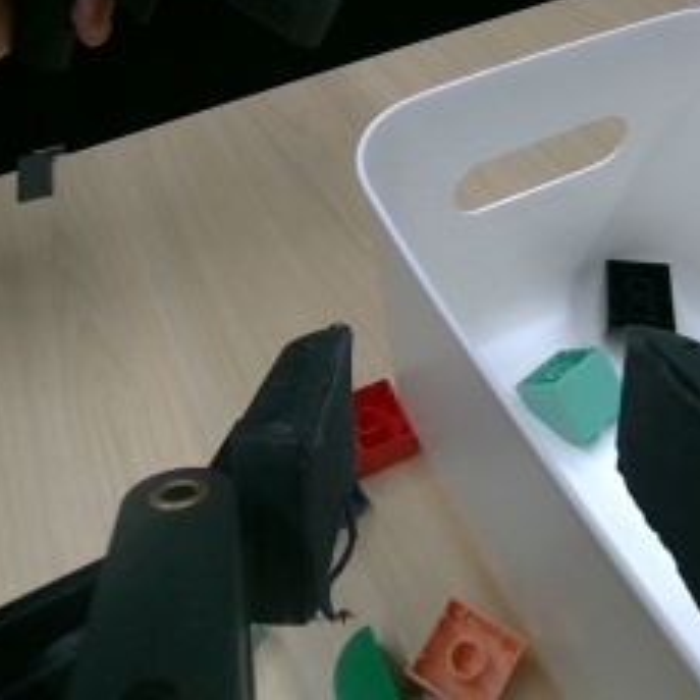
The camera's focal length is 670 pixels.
Along the viewing direction, how far away is the small teal brick? 28.6 cm
Not the length, the width: how wide is the small teal brick? 4.1 cm
